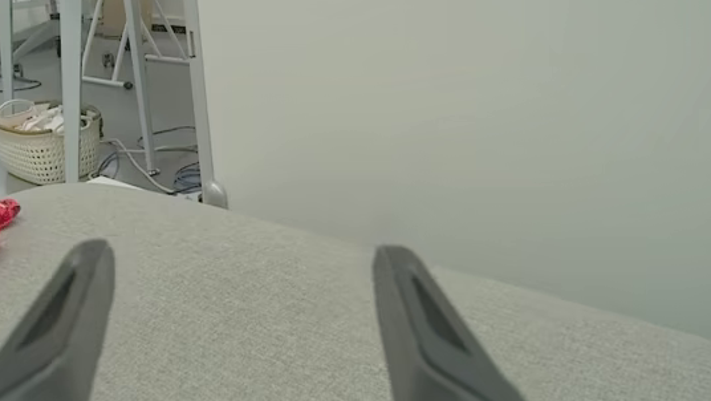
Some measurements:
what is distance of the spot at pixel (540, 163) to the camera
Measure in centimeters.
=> I'd estimate 63.6 cm.
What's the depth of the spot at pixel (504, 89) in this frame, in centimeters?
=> Somewhere near 62.8 cm.
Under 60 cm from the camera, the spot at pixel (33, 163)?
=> No
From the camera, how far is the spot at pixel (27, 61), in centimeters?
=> Approximately 276.9 cm.
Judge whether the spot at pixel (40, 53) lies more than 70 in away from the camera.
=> Yes
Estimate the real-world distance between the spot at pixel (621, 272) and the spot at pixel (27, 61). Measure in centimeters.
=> Just about 283.9 cm.
